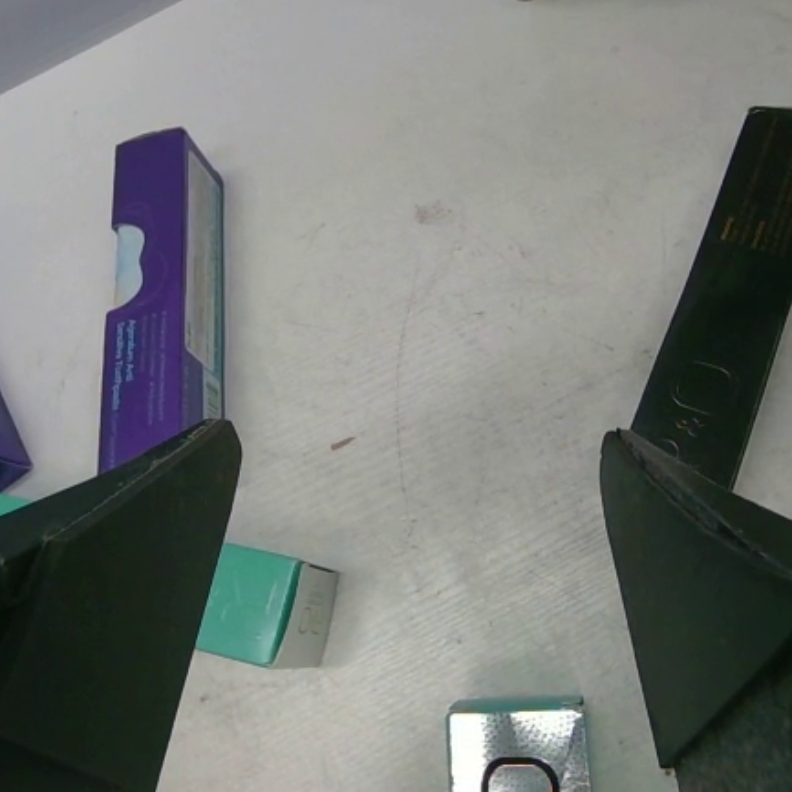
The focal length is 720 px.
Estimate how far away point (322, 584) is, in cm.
29.5
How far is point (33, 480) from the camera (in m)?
0.36
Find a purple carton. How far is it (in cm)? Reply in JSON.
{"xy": [165, 321], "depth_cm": 32.7}
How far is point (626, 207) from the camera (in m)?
0.36
